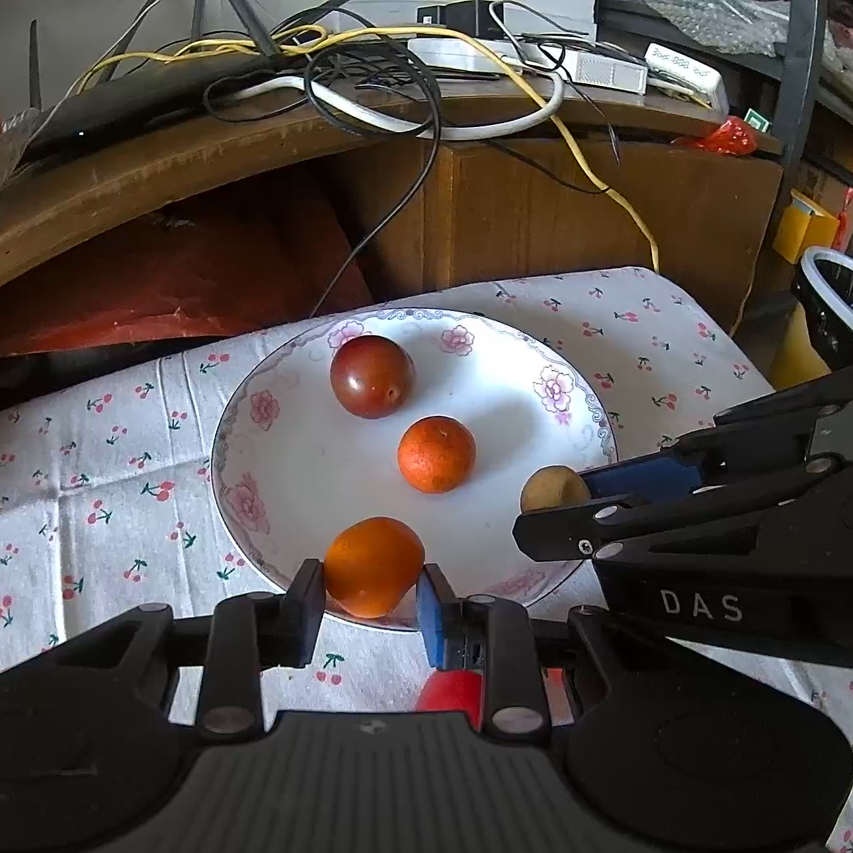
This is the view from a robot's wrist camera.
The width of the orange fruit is 0.03 m.
